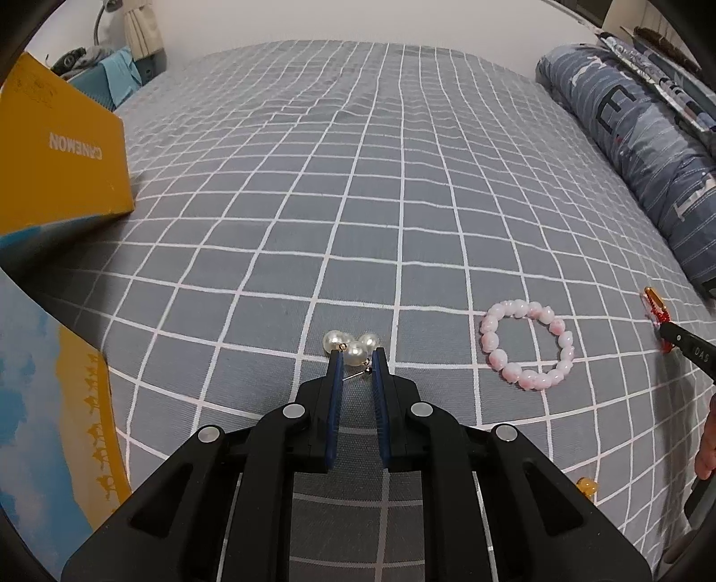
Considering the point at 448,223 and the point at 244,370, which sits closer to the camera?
the point at 244,370

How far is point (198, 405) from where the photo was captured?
0.12 metres

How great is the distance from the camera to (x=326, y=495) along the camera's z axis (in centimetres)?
10.3

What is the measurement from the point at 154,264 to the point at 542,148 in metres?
0.59

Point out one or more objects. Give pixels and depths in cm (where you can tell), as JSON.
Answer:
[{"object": "pearl earring", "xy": [354, 349], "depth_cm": 13.5}, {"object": "pink bead bracelet", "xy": [528, 345]}, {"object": "orange box", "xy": [58, 157]}, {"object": "bed", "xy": [358, 202], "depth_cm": 22.4}]

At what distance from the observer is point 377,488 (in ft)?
0.35

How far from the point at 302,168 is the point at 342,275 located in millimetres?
147

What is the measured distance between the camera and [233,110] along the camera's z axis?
1.243 feet

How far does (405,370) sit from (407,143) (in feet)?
0.94

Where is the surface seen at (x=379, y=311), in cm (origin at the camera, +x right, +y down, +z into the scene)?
(1.4, 1.1, 16.2)

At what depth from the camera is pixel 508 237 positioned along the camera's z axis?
0.21 m

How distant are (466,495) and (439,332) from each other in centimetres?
11.8

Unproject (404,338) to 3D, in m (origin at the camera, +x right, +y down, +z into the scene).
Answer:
(0.027, 0.025, 0.153)

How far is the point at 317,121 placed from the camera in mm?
334

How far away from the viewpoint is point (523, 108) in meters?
0.47

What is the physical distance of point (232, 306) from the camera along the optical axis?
15.9cm

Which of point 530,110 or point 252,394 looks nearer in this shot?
point 252,394

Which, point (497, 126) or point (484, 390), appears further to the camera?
point (497, 126)
